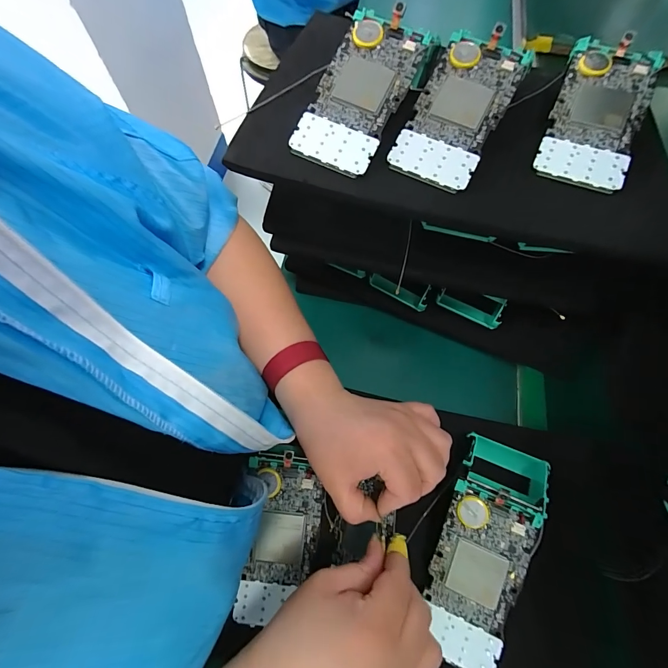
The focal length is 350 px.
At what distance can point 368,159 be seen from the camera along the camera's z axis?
27.2 centimetres

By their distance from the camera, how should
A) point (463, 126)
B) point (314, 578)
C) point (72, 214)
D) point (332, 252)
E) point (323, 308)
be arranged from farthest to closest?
point (323, 308) > point (332, 252) > point (463, 126) > point (314, 578) > point (72, 214)

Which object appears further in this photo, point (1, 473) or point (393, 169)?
point (393, 169)

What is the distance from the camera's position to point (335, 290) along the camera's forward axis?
16.72 inches

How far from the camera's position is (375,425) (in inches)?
10.17

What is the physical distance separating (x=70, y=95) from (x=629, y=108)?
0.391m

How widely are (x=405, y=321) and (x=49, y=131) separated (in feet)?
1.109

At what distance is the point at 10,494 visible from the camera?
156mm

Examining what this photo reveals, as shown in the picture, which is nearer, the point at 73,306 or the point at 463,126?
the point at 73,306

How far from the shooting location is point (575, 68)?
301mm

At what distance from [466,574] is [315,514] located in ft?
0.433

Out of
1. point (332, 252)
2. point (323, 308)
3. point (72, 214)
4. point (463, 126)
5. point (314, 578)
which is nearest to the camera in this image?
point (72, 214)

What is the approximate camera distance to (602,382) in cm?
33.8

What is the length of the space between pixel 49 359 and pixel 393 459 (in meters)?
0.207

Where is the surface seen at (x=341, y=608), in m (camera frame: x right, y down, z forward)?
(0.005, 0.171, 0.218)

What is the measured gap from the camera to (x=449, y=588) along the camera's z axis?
288 mm

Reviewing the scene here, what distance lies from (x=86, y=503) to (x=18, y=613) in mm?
44

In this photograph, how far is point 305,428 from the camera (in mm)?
277

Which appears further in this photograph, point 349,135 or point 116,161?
point 349,135

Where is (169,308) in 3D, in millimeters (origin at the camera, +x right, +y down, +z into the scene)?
(-101, -15, 217)

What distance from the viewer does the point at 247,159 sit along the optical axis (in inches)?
10.63

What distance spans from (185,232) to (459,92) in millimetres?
246

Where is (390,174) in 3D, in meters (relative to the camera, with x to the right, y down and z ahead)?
(0.045, -0.126, 0.277)
